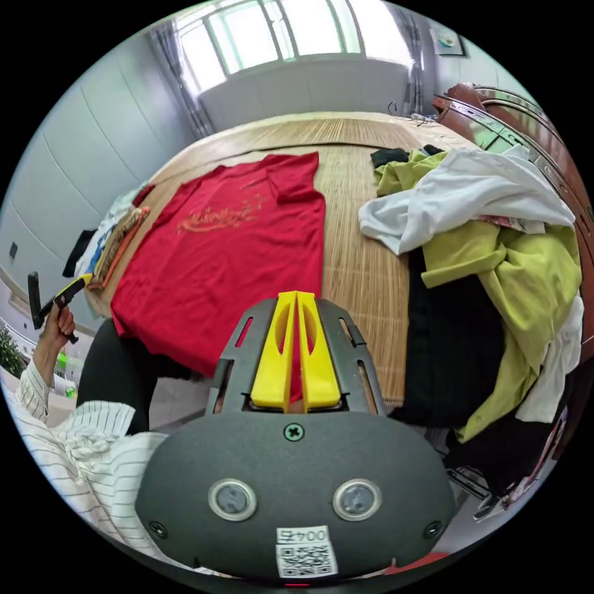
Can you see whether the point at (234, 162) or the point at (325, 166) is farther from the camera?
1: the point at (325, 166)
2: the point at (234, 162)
2

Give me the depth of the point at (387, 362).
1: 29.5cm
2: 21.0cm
2

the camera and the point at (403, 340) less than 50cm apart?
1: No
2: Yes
2

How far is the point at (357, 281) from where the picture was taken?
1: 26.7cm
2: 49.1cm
1

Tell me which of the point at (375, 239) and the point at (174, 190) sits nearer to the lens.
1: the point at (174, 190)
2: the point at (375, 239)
2

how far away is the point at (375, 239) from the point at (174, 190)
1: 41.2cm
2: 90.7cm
2

